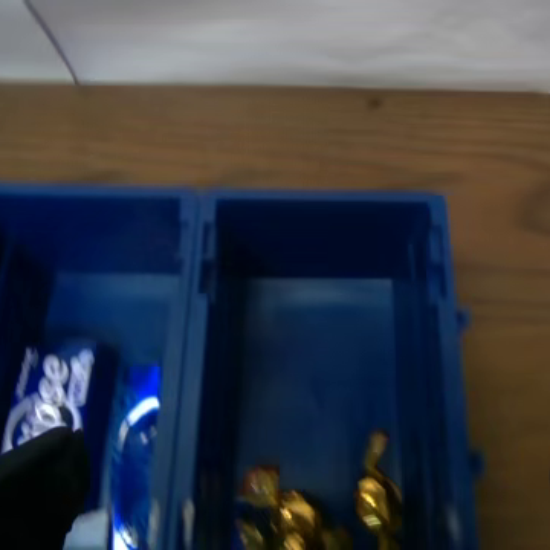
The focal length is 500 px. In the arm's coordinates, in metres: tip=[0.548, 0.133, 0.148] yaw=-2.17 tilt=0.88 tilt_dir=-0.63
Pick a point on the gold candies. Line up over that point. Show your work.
Gold candies: at (306, 501)
Spot straight below the gripper: (312, 460)
Offset right in the image ≈ -0.002 m
Offset up in the image ≈ -0.018 m
Image right, in the arm's axes = (cos(yaw), sin(yaw)) = (cos(-2.17), sin(-2.17)) = (-0.564, -0.826)
Image up, in the arm's axes = (-sin(yaw), cos(yaw)) = (0.826, -0.564)
Move = offset right · image right + offset up · image up = -0.002 · (-0.564, -0.826) + (-0.018) · (0.826, -0.564) = (-0.014, 0.012) m
Goal = tip + move = (0.548, 0.133) + (-0.014, 0.012) = (0.534, 0.145) m
Length of the move = √((-0.014)² + 0.012²) = 0.018 m
Lined up to begin with (within 0.02 m)? 0.018 < 0.02, so yes
